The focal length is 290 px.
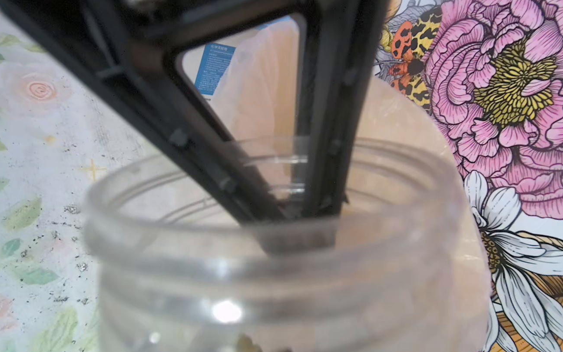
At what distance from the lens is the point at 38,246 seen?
316 millimetres

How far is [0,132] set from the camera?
361 millimetres

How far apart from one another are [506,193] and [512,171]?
3.1 centimetres

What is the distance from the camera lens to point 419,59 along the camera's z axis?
0.50 meters

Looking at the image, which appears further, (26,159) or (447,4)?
(447,4)

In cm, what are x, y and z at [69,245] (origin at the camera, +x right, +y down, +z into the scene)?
(-24.3, 7.5, 32.9)

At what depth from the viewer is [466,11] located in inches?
17.40

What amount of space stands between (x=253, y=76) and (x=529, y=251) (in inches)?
17.88

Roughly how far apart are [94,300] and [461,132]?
1.793 ft

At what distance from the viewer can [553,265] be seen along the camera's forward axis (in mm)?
388

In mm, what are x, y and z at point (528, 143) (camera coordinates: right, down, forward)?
(332, -40, 398)

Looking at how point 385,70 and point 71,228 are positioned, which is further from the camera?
point 385,70

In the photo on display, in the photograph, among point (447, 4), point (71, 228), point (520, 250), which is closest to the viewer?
point (71, 228)

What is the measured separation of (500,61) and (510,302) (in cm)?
32.8

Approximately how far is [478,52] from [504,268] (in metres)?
0.30

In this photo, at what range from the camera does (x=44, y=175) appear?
35.8 cm

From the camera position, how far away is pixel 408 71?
1.704 ft

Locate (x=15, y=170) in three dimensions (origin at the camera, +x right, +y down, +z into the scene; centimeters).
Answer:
(-31.6, -0.6, 34.7)

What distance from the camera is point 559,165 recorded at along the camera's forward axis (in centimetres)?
37.6

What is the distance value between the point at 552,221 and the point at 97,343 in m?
0.57

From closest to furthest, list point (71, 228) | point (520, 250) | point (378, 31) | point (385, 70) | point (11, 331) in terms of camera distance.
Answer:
point (378, 31)
point (11, 331)
point (71, 228)
point (520, 250)
point (385, 70)

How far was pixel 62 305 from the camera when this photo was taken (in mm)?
297

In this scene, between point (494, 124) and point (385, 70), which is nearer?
point (494, 124)
